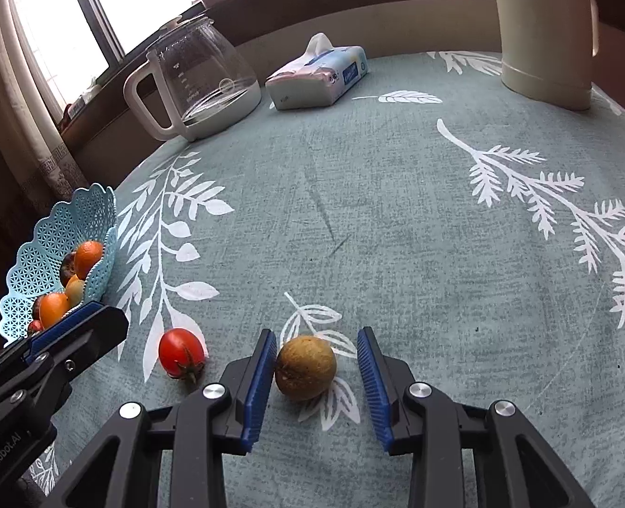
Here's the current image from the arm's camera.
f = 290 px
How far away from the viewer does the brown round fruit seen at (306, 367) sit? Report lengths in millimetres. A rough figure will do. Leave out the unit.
106

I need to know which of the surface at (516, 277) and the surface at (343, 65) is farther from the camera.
surface at (343, 65)

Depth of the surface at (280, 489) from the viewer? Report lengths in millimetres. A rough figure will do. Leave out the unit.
90

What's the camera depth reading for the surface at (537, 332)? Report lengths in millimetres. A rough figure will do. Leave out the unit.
95

